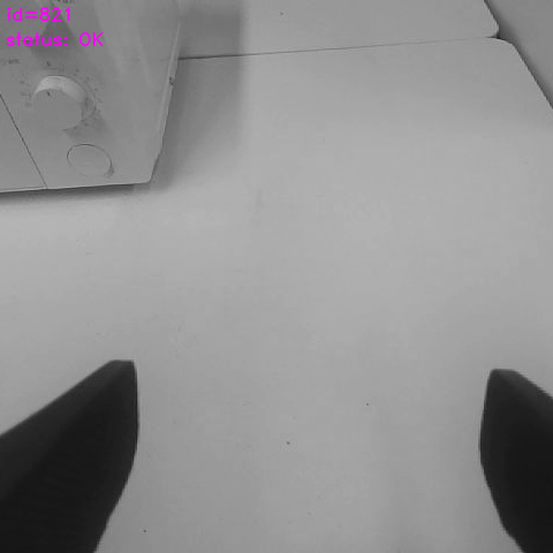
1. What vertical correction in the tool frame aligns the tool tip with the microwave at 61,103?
2.3 centimeters up
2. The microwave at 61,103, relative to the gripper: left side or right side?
left
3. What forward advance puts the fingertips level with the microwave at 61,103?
35.2 centimeters
